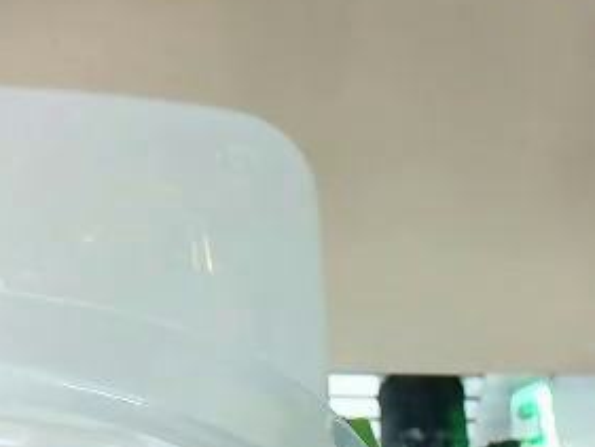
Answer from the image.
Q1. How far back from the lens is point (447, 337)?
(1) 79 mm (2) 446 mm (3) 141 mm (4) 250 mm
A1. 2

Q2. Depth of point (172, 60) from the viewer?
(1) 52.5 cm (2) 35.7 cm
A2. 2

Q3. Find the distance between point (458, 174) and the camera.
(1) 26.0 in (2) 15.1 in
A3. 2

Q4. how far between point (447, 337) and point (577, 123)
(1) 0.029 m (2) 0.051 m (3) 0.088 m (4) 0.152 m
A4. 4

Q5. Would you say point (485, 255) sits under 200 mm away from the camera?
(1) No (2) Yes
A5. 1

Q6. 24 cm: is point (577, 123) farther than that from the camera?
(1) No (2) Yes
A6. 2

